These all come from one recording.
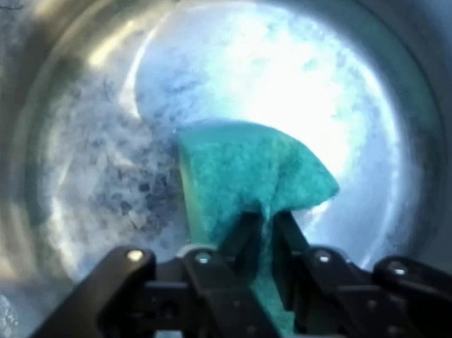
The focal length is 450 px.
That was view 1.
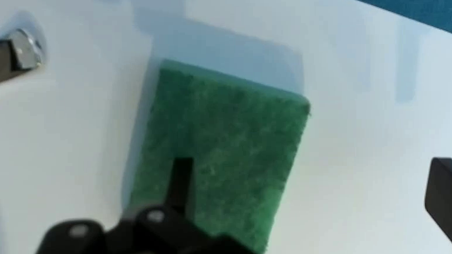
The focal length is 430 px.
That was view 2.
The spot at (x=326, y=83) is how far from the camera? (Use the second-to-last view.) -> That's 0.183 m.
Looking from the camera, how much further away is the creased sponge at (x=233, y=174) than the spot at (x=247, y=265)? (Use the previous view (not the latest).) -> 0.033 m farther.
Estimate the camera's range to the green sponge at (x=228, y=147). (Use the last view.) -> That's 0.168 m.
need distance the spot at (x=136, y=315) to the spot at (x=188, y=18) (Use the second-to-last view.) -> The distance is about 0.113 m.
